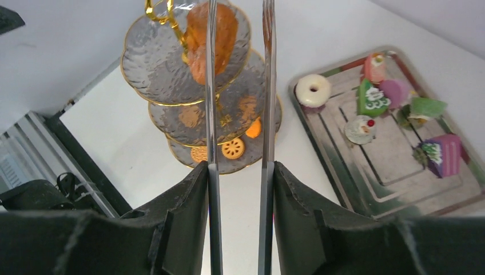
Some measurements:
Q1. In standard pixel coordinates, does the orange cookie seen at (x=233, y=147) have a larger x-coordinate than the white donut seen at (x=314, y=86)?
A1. No

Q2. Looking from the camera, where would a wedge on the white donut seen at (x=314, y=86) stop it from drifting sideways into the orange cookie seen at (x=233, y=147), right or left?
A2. Left

